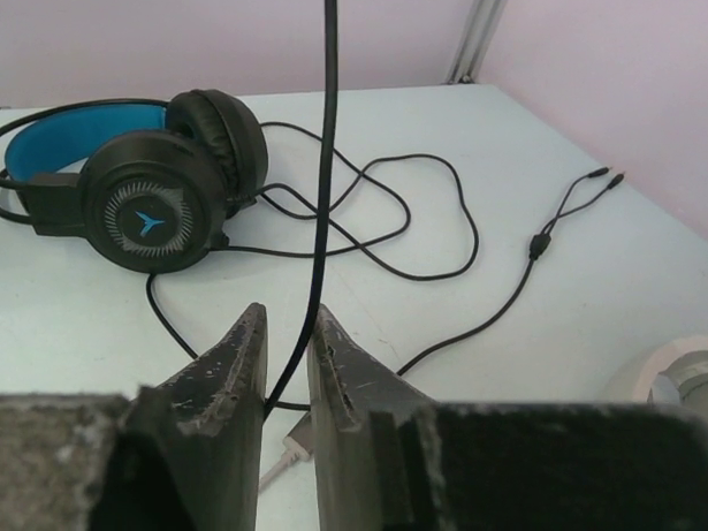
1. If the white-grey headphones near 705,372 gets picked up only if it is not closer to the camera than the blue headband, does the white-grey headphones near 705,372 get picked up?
no
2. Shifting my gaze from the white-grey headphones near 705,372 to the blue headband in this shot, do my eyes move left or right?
left
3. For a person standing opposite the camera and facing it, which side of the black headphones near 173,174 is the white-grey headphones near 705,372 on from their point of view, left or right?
left
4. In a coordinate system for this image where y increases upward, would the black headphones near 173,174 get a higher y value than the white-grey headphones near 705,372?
yes
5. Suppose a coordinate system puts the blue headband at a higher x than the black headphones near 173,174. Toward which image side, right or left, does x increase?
left
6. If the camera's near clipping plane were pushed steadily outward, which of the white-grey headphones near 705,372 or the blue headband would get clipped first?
the white-grey headphones
